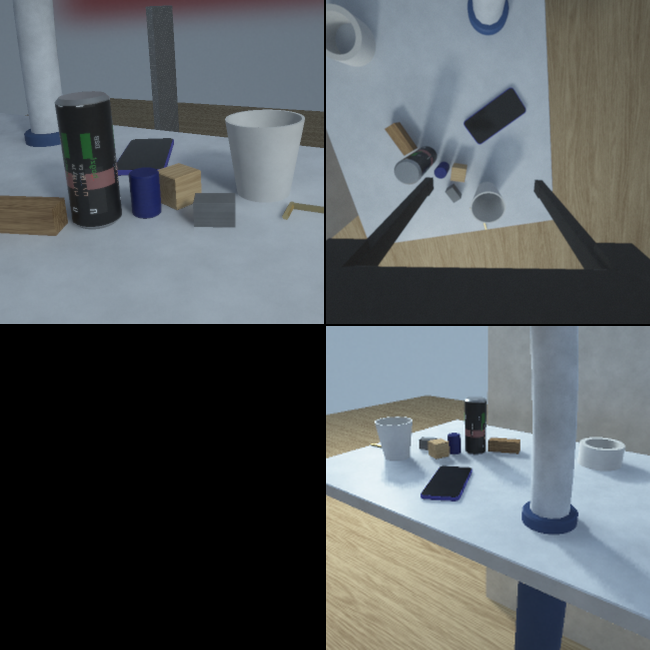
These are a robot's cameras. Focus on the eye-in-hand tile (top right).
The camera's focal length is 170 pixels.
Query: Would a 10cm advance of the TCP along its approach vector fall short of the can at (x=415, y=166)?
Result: yes
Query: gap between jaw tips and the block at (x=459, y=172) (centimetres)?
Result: about 28.5cm
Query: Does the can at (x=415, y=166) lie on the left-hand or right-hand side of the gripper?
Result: left
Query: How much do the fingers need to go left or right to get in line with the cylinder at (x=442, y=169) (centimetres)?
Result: left 10.7cm
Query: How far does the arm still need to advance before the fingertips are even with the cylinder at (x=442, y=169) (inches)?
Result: about 10.0in
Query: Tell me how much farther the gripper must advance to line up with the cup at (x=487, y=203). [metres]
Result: about 0.287m
